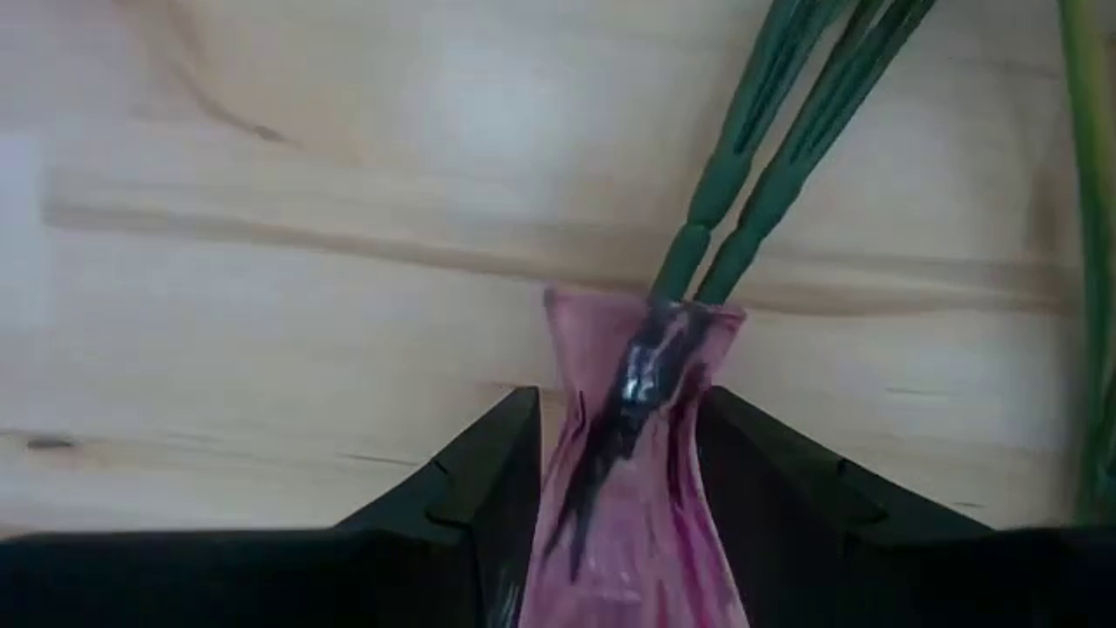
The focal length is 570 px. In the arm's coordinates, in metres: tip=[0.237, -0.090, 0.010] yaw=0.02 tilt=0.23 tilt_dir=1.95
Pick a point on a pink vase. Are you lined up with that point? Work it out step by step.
Pink vase: pixel (632, 463)
Where the gripper would land: (621, 405)
Error right in the picture ~ 0.003 m
Error up in the picture ~ -0.012 m
Picture right, in the arm's axes = (cos(yaw), sin(yaw)) = (cos(0.02), sin(0.02)) = (1.000, 0.020)
Picture up, in the arm's axes = (-sin(yaw), cos(yaw)) = (-0.020, 1.000)
Move = error right * picture right + error up * picture up = 0.003 * (1.000, 0.020) + (-0.012) * (-0.020, 1.000) = (0.003, -0.012) m
Target = tip + move = (0.237, -0.090) + (0.003, -0.012) = (0.240, -0.102) m
Distance to move = sqrt(0.003**2 + (-0.012)**2) = 0.012 m
Lined up (within 0.02 m)? 0.012 < 0.02, so yes
